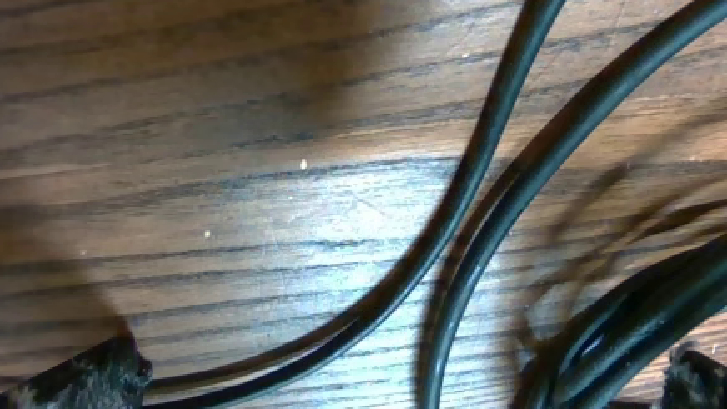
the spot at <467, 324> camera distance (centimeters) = 11
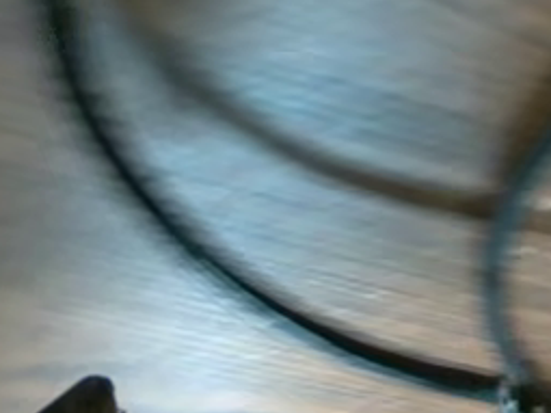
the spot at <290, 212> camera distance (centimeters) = 12
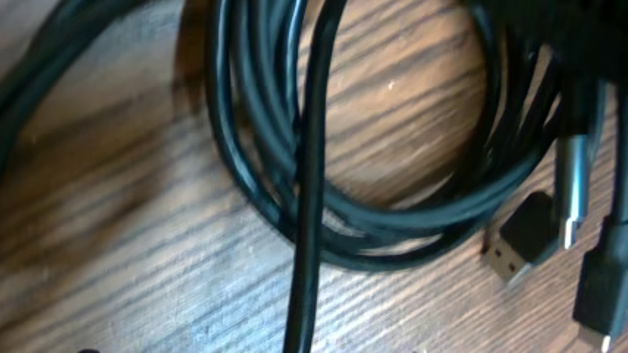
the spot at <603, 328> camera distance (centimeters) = 14
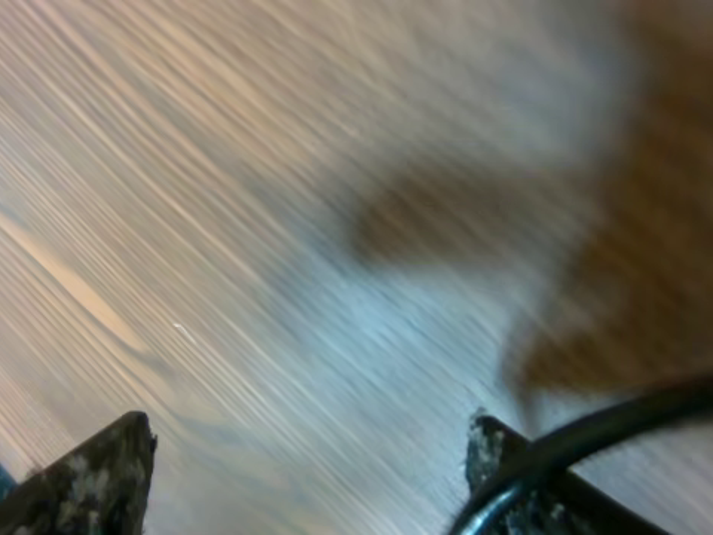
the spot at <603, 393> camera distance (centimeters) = 10
